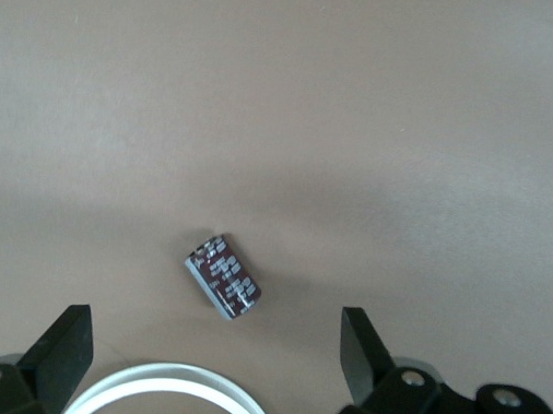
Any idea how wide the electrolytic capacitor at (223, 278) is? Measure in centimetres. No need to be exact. Probably around 3 centimetres.
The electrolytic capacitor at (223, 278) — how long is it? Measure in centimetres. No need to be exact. I make the electrolytic capacitor at (223, 278) about 5 centimetres.
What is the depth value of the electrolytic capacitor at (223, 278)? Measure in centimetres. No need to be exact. It's about 26 centimetres away.
